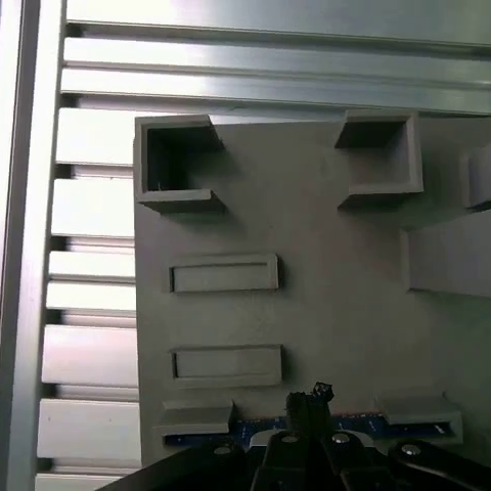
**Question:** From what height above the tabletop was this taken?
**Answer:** 22.1cm.

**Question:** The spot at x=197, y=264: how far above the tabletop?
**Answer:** 1.9cm.

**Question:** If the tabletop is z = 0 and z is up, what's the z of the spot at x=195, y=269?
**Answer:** 1.7cm.

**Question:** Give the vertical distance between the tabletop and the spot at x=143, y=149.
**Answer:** 4.3cm.

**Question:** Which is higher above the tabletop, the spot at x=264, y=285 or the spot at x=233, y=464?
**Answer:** The spot at x=233, y=464.

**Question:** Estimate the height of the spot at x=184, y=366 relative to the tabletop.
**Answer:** 1.7cm.

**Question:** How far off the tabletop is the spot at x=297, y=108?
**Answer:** 0.0cm.

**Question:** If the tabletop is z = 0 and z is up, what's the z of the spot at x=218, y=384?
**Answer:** 1.9cm.

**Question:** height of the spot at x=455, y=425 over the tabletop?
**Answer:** 3.1cm.

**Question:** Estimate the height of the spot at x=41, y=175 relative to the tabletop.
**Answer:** 0.0cm.

